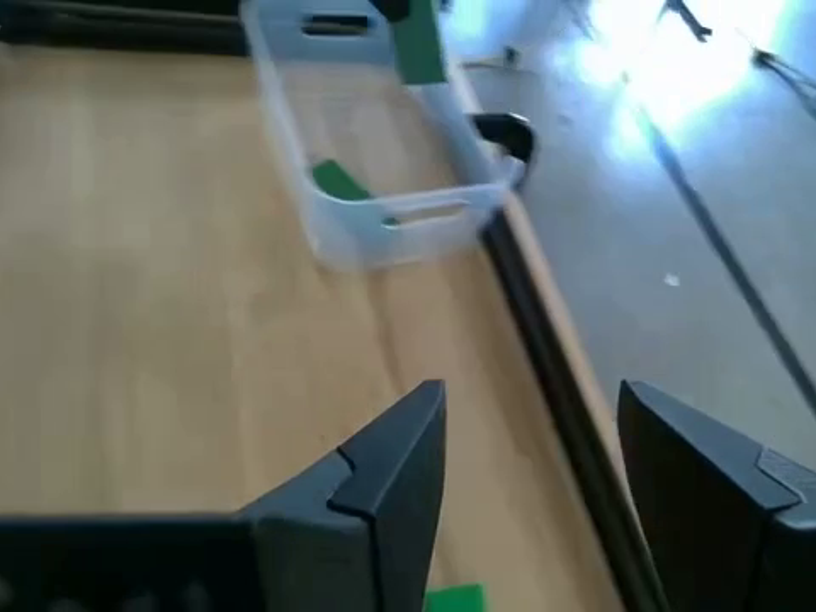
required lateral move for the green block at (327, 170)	Left
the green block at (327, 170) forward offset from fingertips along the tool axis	32 cm
